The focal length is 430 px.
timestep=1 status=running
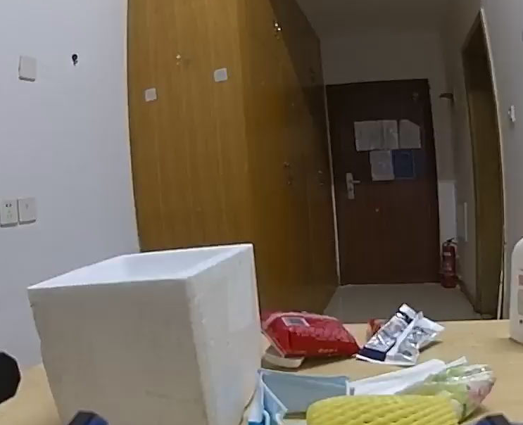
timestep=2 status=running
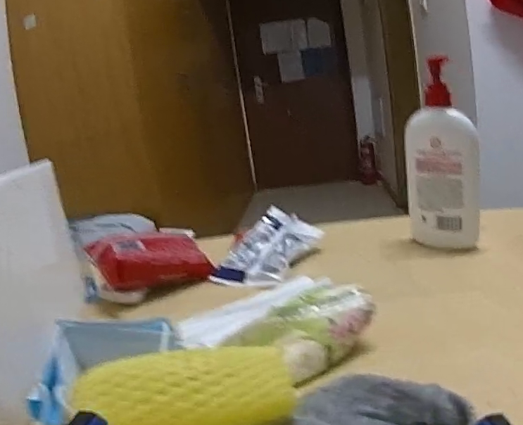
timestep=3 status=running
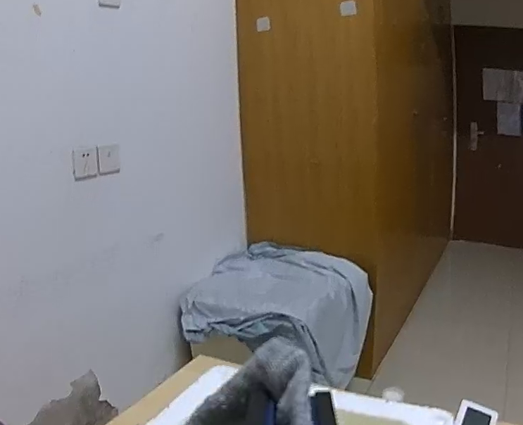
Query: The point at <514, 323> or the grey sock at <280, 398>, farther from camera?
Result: It would be the point at <514, 323>.
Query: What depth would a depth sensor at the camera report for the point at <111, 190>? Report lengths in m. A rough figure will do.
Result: It's 1.3 m away.
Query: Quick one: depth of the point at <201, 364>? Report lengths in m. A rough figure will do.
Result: Depth: 0.6 m.
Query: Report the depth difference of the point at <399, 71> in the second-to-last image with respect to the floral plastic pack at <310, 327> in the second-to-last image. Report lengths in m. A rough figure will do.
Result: The gap is 2.6 m.
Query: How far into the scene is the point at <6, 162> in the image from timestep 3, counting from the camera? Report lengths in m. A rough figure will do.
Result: 1.0 m or so.
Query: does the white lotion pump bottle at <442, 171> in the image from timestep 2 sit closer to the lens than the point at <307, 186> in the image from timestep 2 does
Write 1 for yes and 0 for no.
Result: 1
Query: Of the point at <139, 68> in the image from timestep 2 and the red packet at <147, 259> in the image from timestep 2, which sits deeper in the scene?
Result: the point at <139, 68> in the image from timestep 2
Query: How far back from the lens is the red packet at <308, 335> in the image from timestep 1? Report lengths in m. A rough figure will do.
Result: It's roughly 0.5 m from the lens.
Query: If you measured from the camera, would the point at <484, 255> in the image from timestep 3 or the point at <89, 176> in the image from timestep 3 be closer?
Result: That would be the point at <89, 176> in the image from timestep 3.
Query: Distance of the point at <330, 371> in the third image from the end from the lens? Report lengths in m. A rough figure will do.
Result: The camera is 0.5 m from the point at <330, 371> in the third image from the end.
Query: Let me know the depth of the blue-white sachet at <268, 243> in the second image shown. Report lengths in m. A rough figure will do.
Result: Looks like 0.5 m.
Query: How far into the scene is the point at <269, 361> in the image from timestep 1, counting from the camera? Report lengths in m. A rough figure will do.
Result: I'd say 0.5 m.
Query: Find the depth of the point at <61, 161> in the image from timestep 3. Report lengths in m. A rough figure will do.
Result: The point at <61, 161> in the image from timestep 3 sits about 1.1 m away.
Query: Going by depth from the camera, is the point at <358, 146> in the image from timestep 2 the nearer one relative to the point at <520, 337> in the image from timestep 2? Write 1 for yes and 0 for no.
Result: 0
